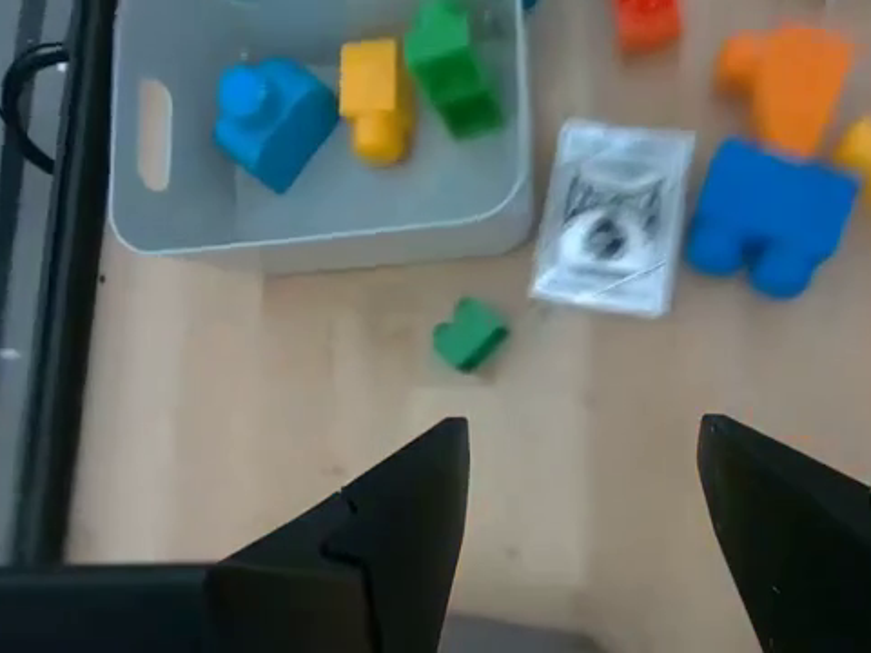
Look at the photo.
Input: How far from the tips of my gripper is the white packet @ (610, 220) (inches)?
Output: ~7.7 inches
